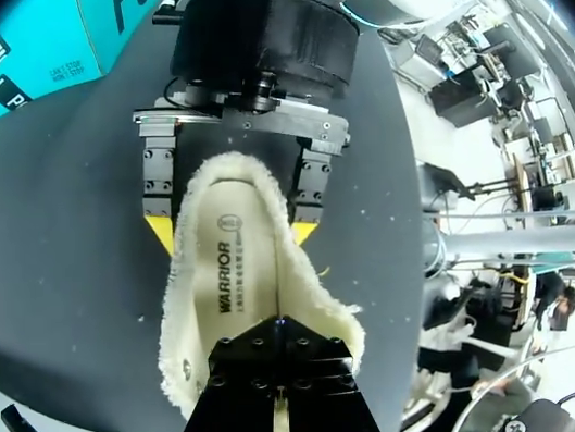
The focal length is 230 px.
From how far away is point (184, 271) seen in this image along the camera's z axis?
10.8cm

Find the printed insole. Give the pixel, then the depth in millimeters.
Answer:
(242, 280), 151 millimeters

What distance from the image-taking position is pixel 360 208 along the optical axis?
9.30 inches

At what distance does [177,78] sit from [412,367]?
1.533 feet

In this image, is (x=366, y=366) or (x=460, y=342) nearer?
(x=366, y=366)

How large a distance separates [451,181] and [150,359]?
1158mm

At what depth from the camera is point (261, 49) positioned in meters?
0.07

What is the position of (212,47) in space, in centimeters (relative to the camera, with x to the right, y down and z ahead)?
(-2.9, -6.9, 7.0)

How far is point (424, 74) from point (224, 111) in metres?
2.02

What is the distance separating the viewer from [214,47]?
0.231ft

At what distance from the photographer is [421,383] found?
3.767 ft

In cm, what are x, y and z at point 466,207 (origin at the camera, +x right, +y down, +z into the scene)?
(137.5, -10.3, 137.1)

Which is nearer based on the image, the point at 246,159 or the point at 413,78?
the point at 246,159

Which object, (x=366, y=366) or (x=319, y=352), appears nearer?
(x=319, y=352)

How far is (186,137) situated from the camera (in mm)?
179

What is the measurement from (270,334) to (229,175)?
0.10 meters

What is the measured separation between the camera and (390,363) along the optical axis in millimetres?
230

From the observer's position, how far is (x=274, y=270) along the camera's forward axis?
15.7 centimetres
